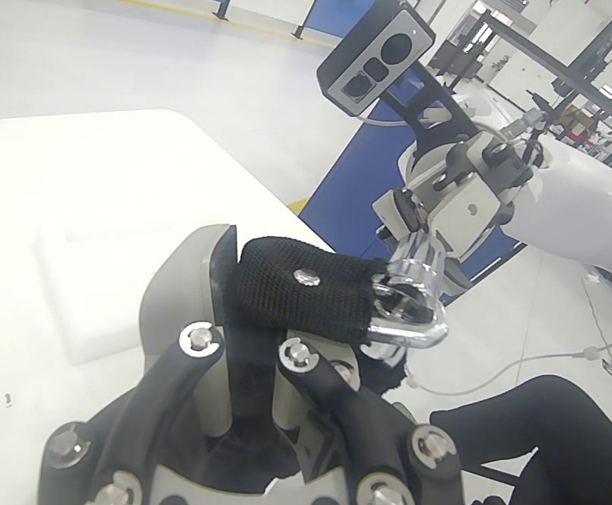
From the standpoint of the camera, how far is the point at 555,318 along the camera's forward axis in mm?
2961

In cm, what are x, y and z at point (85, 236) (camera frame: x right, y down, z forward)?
(-27.0, -2.1, 41.3)

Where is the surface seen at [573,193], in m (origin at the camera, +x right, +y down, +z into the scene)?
(0.210, -0.046, 0.311)

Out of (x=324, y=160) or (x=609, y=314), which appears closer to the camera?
(x=324, y=160)

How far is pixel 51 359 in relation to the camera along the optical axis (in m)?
0.30

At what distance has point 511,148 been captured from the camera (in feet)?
0.68

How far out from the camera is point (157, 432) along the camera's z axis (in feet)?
0.23

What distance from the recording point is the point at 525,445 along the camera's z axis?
0.89 m

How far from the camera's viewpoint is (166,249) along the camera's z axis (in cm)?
46.6

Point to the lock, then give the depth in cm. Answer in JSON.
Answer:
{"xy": [407, 318], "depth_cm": 12.6}

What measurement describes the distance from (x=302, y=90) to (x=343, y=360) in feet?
12.62

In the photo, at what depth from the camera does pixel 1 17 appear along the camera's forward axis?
181.1cm

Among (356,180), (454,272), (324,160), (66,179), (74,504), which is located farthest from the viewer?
(324,160)

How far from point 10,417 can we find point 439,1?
6165mm

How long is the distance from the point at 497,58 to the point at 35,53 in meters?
5.45

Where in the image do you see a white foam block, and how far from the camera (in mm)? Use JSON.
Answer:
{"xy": [84, 294], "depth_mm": 355}

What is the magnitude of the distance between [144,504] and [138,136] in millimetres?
673

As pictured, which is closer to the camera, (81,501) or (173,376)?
(81,501)

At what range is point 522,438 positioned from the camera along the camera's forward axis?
0.89m
